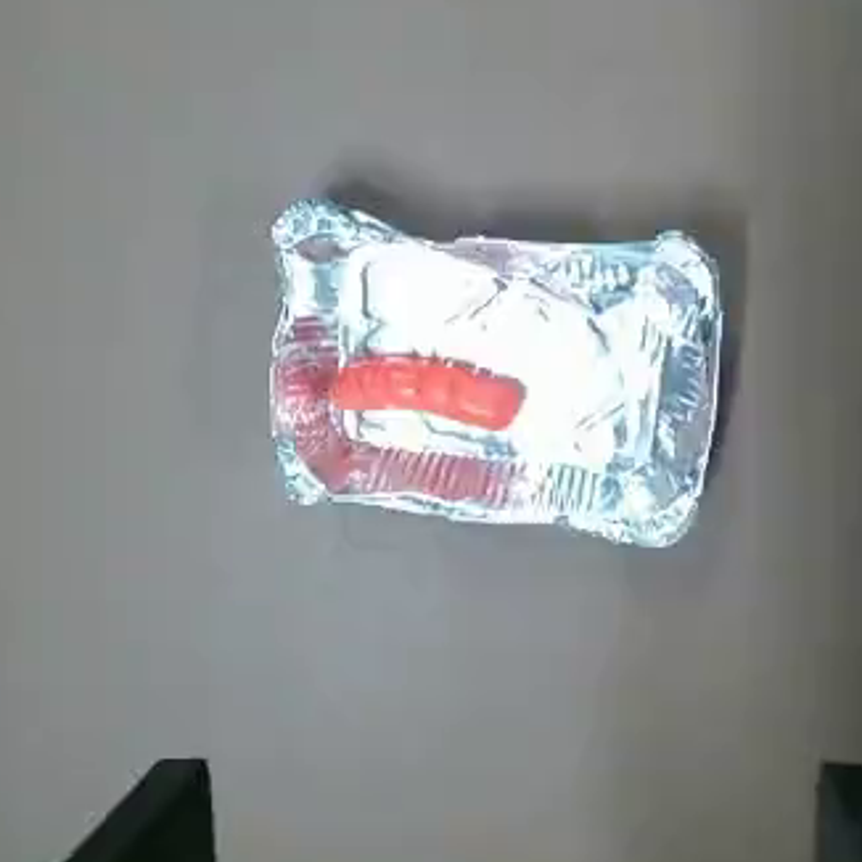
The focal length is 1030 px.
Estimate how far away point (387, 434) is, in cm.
55.3
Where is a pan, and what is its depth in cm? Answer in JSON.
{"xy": [612, 390], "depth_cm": 54.2}
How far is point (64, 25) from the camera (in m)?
0.53
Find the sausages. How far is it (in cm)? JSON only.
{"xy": [427, 390], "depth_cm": 54.5}
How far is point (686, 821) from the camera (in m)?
0.61
